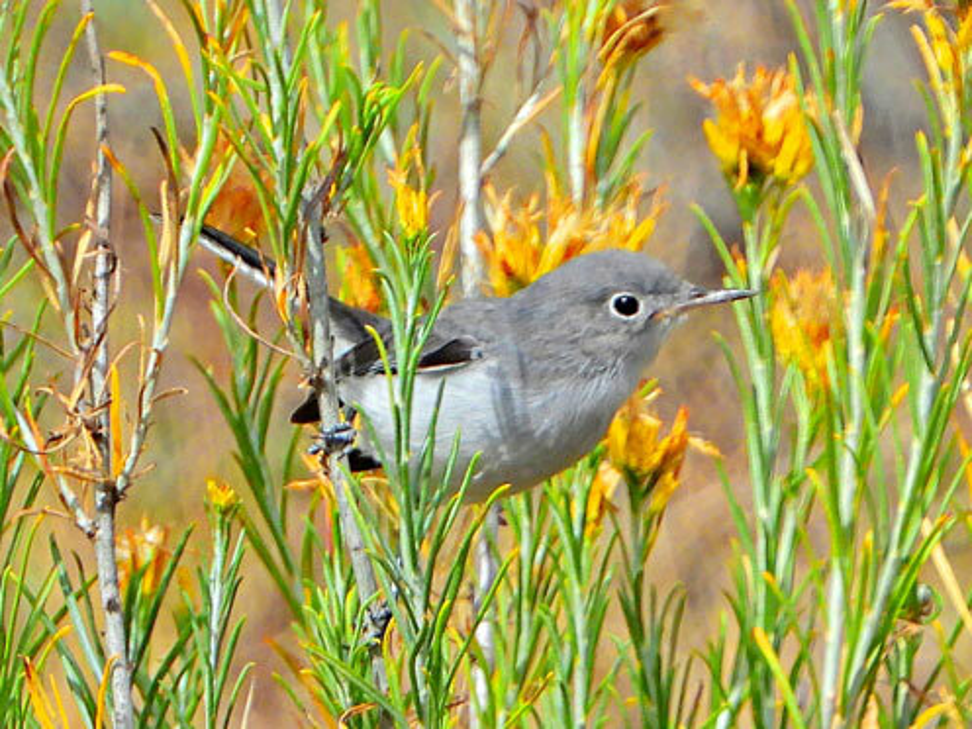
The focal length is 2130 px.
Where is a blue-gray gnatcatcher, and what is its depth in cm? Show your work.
Position in the image: (510, 365)
Edges: (294, 412), (749, 294)
Apparent size = sqrt((749 - 294)^2 + (412 - 294)^2) = 470 px
Actual size ≈ 7.4 cm
Depth = focal length * actual size / apparent size = 2130 * 7.4 / 470 = 33.5 cm
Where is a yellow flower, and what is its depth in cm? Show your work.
Position in the image: (557, 232)
Edges: (481, 249), (661, 210)
Apparent size = sqrt((661 - 481)^2 + (249 - 210)^2) = 184 px
Actual size ≈ 2.3 cm
Depth = focal length * actual size / apparent size = 2130 * 2.3 / 184 = 26.6 cm
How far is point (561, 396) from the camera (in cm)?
32.5
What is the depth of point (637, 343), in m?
0.34
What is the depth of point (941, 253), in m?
0.23
